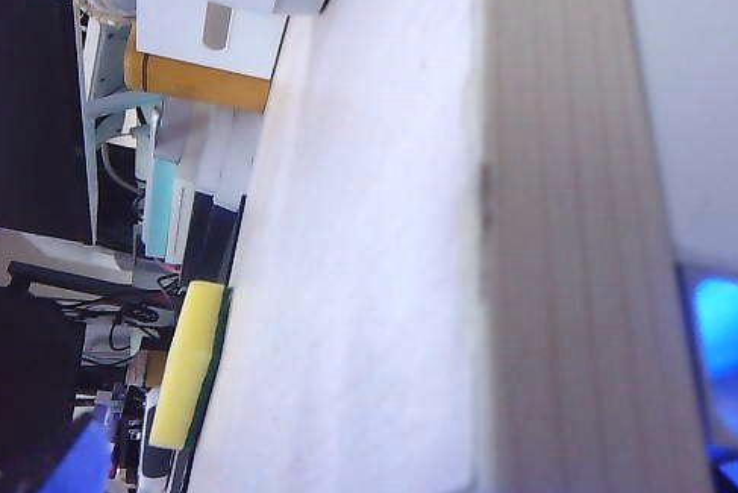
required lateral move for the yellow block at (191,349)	Left
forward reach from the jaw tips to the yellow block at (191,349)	260 millimetres
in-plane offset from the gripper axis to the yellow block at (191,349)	Left 159 millimetres / down 274 millimetres
